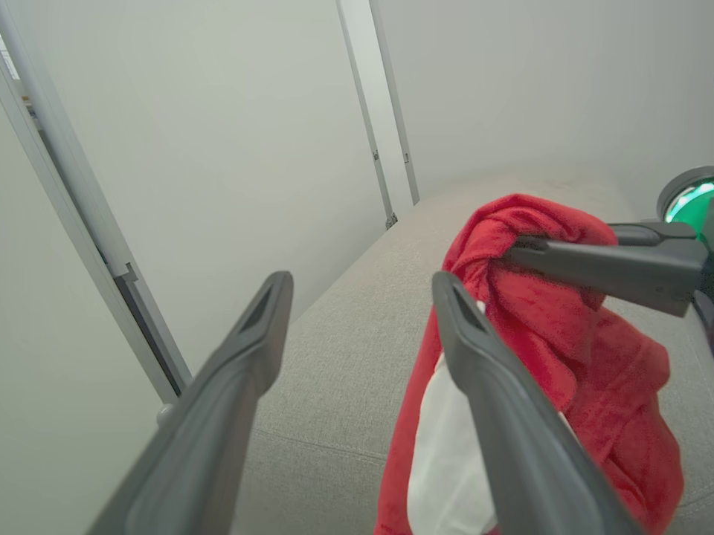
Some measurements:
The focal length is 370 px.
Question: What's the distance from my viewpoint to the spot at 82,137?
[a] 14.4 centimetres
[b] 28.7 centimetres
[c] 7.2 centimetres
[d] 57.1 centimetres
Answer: [d]

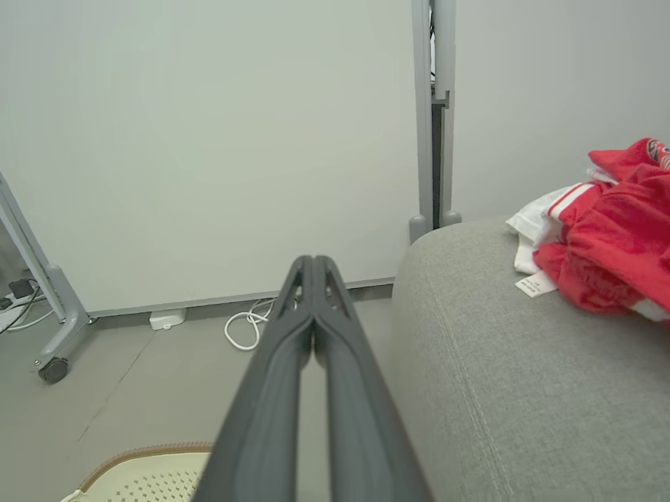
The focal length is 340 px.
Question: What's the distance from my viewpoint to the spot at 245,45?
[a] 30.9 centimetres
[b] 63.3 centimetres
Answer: [b]

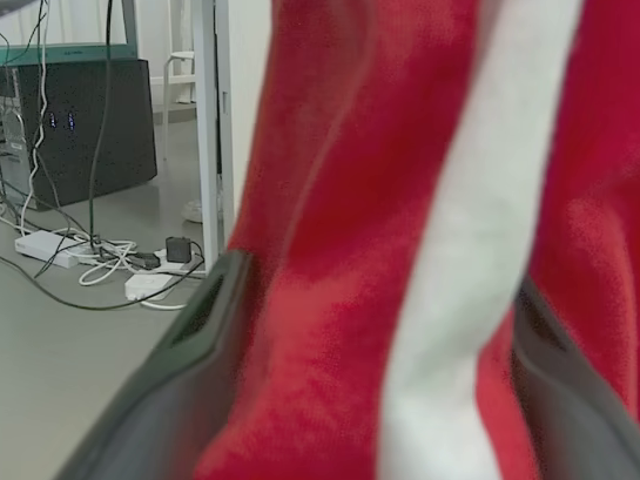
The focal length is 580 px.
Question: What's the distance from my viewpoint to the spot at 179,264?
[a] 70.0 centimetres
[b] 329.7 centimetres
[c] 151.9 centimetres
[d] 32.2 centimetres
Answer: [c]

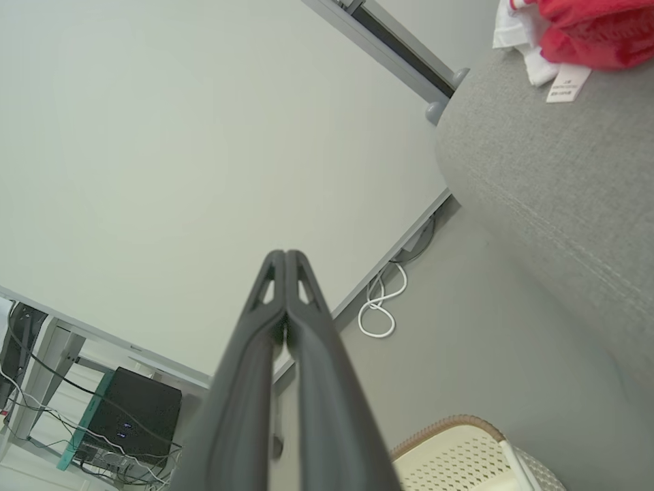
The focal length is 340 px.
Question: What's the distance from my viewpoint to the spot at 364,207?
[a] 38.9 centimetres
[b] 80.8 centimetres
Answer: [b]

